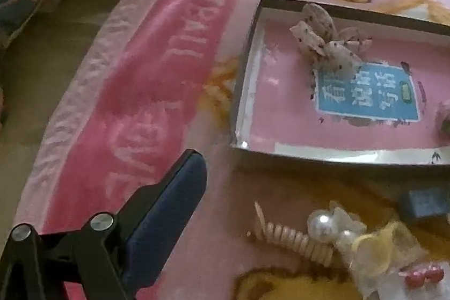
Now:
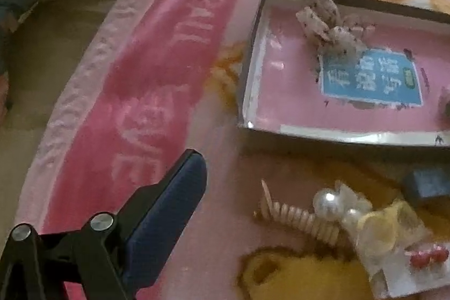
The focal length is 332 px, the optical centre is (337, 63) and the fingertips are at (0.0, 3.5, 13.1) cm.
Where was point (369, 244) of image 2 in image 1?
[363, 266]
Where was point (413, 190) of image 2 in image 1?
[409, 209]
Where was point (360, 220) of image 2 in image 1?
[354, 242]
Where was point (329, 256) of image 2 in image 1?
[324, 277]
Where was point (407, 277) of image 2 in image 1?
[402, 297]
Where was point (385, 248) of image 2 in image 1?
[380, 270]
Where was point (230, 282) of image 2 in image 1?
out of view
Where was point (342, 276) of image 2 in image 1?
[337, 296]
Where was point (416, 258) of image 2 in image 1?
[411, 279]
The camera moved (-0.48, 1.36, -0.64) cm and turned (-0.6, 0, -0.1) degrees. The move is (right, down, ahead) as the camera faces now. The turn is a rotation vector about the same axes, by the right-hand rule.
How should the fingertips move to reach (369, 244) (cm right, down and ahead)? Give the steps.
In image 1: (363, 266)
Lens distortion: too large to triangulate
Depth by eye ≈ 21.9 cm
Right of the camera ≈ 2.3 cm
Down from the camera ≈ 13.4 cm
From the fingertips = (right, down, depth) - fingertips = (2.3, 13.4, 21.9) - (0.0, 3.5, 13.1) = (2.3, 9.9, 8.8) cm
Would closing now pinch that exact spot? no
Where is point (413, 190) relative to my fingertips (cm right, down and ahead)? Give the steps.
In image 1: (409, 209)
Lens distortion: too large to triangulate
Depth by eye ≈ 27.5 cm
Right of the camera ≈ 6.8 cm
Down from the camera ≈ 11.3 cm
From the fingertips = (right, down, depth) - fingertips = (6.8, 11.3, 27.5) - (0.0, 3.5, 13.1) = (6.8, 7.8, 14.4) cm
Would closing now pinch that exact spot? no
